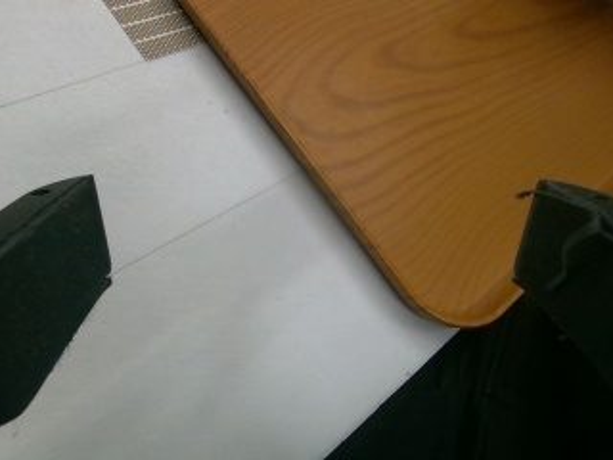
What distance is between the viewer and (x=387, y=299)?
0.195 metres

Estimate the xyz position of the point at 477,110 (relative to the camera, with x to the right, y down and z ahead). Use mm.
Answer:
(105, -74, 261)

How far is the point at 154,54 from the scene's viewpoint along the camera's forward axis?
20.9 centimetres

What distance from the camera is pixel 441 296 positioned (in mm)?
201

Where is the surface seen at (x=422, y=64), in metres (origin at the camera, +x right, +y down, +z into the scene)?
(0.072, -0.103, 0.262)

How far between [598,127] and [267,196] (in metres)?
0.243

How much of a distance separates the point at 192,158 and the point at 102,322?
0.274ft

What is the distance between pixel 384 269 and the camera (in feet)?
0.630

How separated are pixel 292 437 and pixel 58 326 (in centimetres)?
11.3

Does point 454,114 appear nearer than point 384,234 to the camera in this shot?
No

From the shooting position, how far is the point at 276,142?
0.212 metres

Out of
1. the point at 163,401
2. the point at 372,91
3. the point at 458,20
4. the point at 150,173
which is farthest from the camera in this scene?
the point at 458,20

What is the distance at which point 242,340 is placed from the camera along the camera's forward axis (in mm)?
166

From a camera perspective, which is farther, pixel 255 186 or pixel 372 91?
pixel 372 91

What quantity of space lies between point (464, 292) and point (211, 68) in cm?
17.3

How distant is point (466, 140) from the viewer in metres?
0.248

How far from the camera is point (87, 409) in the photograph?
0.139 meters

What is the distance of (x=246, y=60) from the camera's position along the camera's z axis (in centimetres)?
22.1

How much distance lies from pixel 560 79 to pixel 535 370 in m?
0.207

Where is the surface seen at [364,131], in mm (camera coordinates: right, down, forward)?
(31, -53, 226)

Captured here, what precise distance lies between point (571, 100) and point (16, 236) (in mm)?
339

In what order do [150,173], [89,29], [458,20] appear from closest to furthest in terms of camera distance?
1. [150,173]
2. [89,29]
3. [458,20]

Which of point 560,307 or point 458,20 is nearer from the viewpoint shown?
point 560,307
